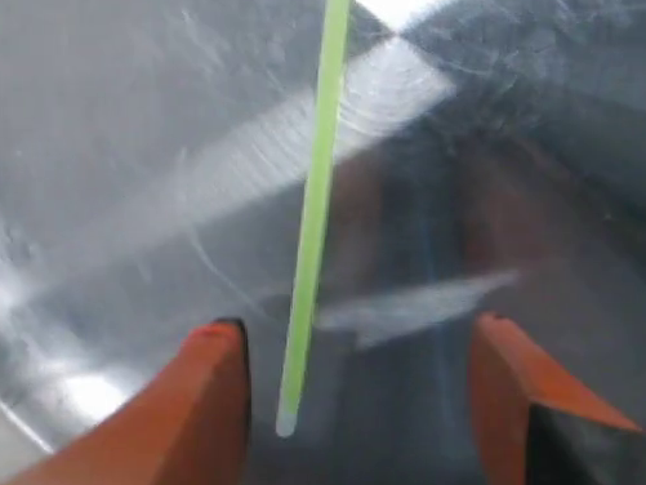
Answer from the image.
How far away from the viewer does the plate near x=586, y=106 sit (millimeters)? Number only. 130
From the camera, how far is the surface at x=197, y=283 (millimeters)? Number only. 161
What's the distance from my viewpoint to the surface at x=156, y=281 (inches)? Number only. 6.4
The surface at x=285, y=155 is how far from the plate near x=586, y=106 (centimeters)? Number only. 6.7
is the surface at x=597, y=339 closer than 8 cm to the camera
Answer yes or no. no
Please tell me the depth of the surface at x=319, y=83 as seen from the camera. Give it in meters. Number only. 0.140
